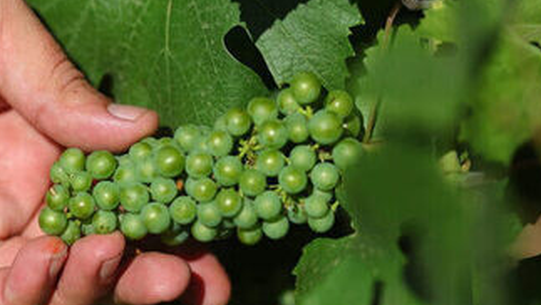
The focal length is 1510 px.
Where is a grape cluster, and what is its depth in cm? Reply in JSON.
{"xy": [215, 173], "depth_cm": 44.9}
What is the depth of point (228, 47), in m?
0.469
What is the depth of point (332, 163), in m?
0.439
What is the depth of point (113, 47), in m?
0.487
